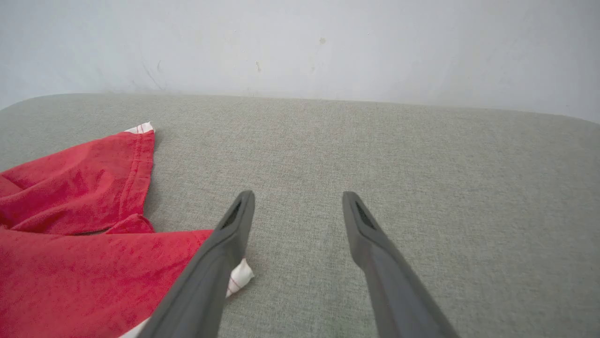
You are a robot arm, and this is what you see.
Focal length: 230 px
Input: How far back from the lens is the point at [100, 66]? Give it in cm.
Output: 51 cm
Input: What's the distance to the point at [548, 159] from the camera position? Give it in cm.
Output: 22 cm
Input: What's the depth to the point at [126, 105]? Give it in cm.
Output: 36 cm
